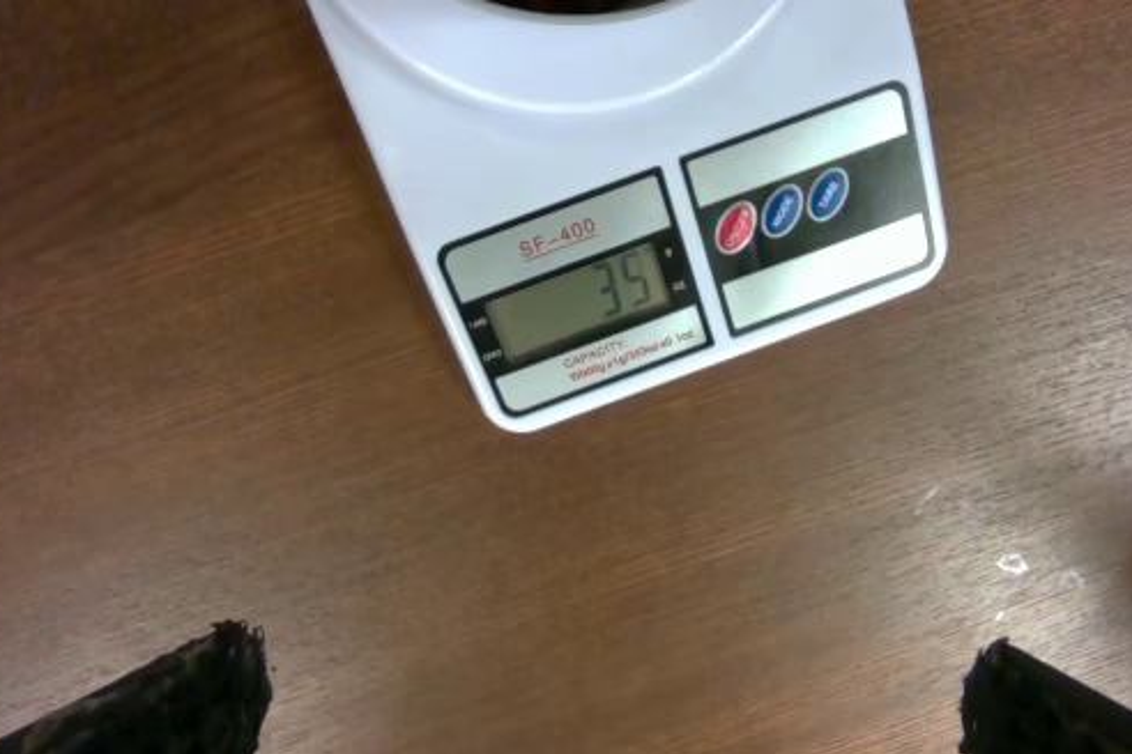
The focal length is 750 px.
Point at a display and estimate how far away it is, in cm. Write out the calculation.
Pixel: (610, 290)
Opposite edges: (497, 333), (661, 273)
Size in pixels = √((661 - 497)² + (333 - 273)²) = 175 px
Real size ≈ 5.2 cm
Distance from the camera = focal length · real size / size in pixels = 750 · 5.2 / 175 = 22.3 cm
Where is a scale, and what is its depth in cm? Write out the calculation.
Pixel: (656, 162)
Opposite edges: (402, 223), (912, 43)
Size in pixels = √((912 - 402)² + (223 - 43)²) = 541 px
Real size ≈ 15.2 cm
Distance from the camera = focal length · real size / size in pixels = 750 · 15.2 / 541 = 21.1 cm
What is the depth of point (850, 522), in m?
0.268
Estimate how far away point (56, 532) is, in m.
0.241
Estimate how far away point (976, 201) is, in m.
0.245
